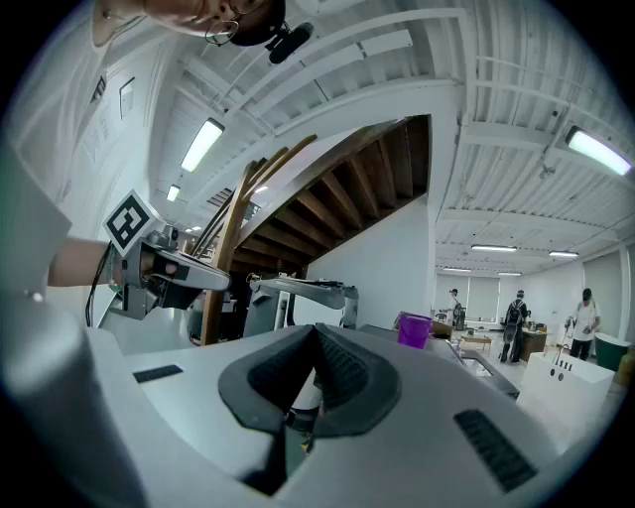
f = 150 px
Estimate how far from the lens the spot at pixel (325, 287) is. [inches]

around 43.2 in

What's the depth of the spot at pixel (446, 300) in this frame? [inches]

around 178.6 in

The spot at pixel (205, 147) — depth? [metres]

around 1.254 m

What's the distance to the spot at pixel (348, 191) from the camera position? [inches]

around 62.0 in

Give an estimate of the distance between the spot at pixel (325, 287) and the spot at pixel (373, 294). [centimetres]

around 108.9 cm

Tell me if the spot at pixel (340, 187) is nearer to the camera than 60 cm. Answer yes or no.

no

